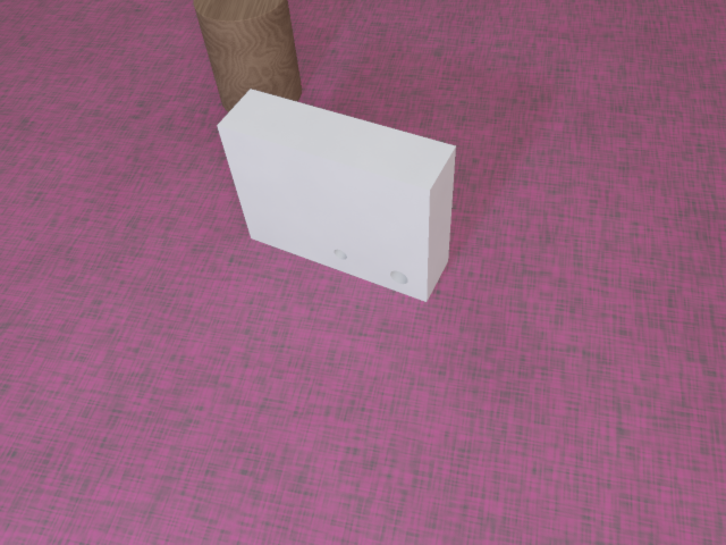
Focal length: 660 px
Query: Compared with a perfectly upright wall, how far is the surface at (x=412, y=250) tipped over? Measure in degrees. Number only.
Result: 0
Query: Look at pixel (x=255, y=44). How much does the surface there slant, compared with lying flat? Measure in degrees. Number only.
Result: 90
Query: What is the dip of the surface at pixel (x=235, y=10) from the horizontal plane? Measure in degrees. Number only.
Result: 0
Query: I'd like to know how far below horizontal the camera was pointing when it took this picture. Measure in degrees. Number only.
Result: 53
